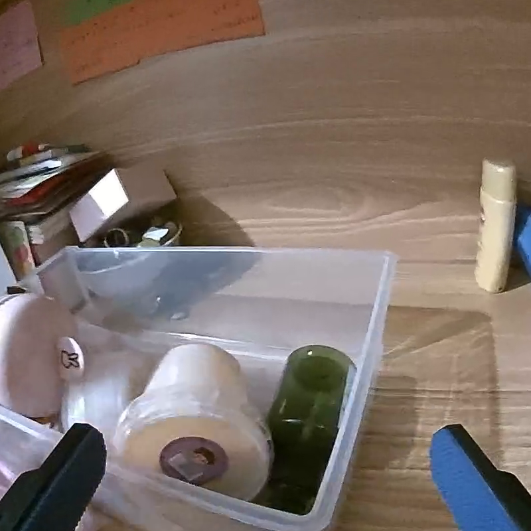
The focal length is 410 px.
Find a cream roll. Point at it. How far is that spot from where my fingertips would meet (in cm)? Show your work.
Where the fingertips would meet: at (269, 430), depth: about 12.9 cm
Cream roll: at (193, 428), depth: about 15.2 cm
Forward = object depth - fingertip depth = 15.2 - 12.9 = 2.3 cm
Right of the fingertips: about -2.9 cm
Down from the fingertips: about 0.6 cm
Total distance = sqrt(forward^2 + right^2 + down^2) = sqrt(2.3^2 + (-2.9)^2 + 0.6^2) = 3.7 cm
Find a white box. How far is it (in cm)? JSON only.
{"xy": [120, 196], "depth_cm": 31.1}
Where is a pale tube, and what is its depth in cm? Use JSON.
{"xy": [495, 222], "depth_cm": 25.7}
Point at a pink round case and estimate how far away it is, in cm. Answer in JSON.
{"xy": [20, 355], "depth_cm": 16.0}
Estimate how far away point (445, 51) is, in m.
0.239
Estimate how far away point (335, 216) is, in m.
0.348
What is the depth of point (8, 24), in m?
0.298
